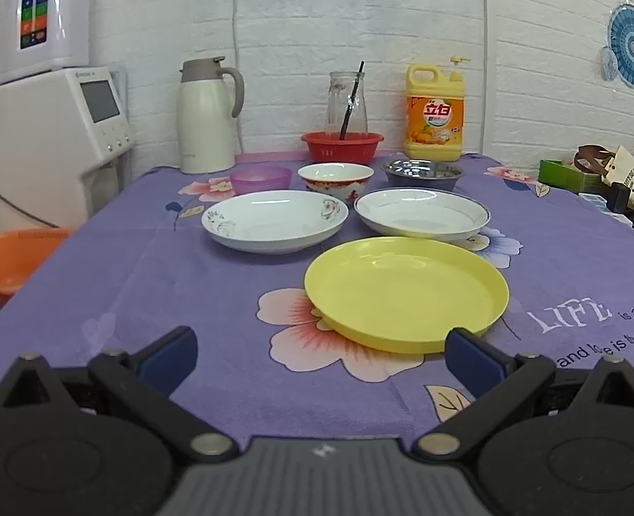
farther from camera: the purple flowered cloth at [117, 275] or the surface at [541, 13]? The surface at [541, 13] lies farther out.
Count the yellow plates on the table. One.
Straight-line distance, the white brick wall at [357, 20] to the purple flowered cloth at [117, 275]? [centimetres] Roughly is fine. Looks like 82cm.
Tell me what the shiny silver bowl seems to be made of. It seems to be made of metal, probably stainless steel.
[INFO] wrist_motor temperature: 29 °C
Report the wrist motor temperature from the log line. 29 °C
Which one is closer to the lens, the yellow plate at [406, 294] or the white brick wall at [357, 20], in this image? The yellow plate, I think.
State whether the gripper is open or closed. It is open.
